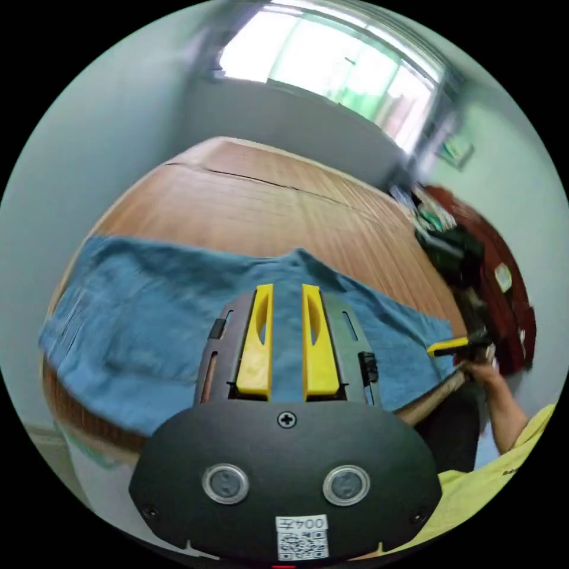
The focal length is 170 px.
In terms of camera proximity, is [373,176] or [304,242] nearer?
[304,242]

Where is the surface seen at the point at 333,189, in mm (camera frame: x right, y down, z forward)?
(245, -525, 764)

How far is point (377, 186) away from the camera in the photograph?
172.2 centimetres

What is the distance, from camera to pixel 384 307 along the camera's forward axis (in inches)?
14.19

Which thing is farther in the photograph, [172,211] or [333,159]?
[333,159]

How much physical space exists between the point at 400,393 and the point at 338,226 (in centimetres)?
51.5

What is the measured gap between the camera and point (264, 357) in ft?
0.237

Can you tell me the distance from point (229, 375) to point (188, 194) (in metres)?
0.511

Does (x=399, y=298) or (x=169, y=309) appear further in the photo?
(x=399, y=298)

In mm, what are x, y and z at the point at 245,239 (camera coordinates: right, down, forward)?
(-91, -113, 355)

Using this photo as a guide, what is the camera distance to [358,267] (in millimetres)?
442

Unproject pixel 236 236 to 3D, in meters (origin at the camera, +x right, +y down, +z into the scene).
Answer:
(-0.110, -0.119, 0.351)

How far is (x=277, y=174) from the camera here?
64.1 cm

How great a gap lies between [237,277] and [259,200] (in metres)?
0.312

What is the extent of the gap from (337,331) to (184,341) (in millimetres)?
206

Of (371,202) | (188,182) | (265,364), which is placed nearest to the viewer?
(265,364)

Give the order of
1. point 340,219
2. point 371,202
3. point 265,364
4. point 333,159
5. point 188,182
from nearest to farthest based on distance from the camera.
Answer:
point 265,364 < point 188,182 < point 340,219 < point 371,202 < point 333,159

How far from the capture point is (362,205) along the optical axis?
2.585 feet

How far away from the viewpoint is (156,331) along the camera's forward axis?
0.183 metres

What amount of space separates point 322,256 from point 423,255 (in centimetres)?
81.7

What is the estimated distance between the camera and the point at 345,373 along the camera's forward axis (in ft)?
0.216

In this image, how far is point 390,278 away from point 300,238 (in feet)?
1.058

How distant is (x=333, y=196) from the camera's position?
0.699 meters
